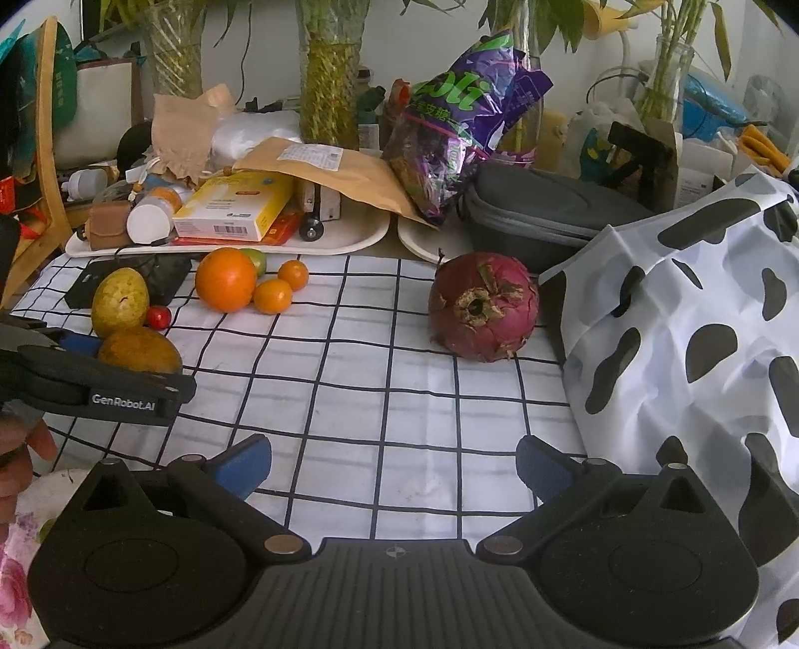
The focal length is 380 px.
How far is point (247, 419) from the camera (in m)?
0.22
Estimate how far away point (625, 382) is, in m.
0.20
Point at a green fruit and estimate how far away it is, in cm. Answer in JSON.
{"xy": [120, 303], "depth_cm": 23.0}
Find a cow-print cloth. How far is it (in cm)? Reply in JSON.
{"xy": [678, 309], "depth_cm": 19.8}
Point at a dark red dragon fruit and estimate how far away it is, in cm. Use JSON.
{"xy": [484, 296], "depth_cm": 22.2}
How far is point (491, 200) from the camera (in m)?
0.29
